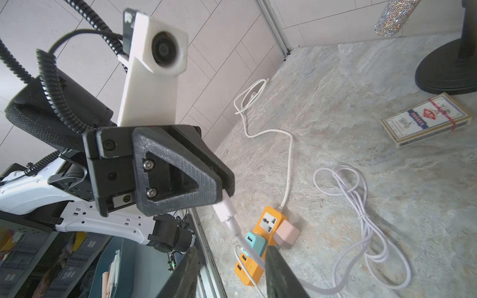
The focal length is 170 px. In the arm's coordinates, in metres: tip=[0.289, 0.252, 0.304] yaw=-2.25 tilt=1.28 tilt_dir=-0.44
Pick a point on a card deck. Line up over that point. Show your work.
Card deck: pixel (426, 118)
Going straight down, the gripper lands at: (349, 296)
Gap right in the image ≈ 0.216 m
Gap up in the image ≈ 0.214 m
Image right, in the arm's axes = (cos(yaw), sin(yaw)) = (cos(-2.25), sin(-2.25)) = (-0.628, -0.778)
Image up, in the arm's axes = (-sin(yaw), cos(yaw)) = (0.778, -0.628)
Move = gap right * image right + gap up * image up = 0.216 * (-0.628, -0.778) + 0.214 * (0.778, -0.628) = (0.031, -0.302) m
Target = tip + move = (0.289, 0.252) + (0.031, -0.302) = (0.320, -0.050) m
Distance to move = sqrt(0.031^2 + (-0.302)^2) = 0.304 m
Lined up to begin with (within 0.02 m)? 0.304 >= 0.02, so no
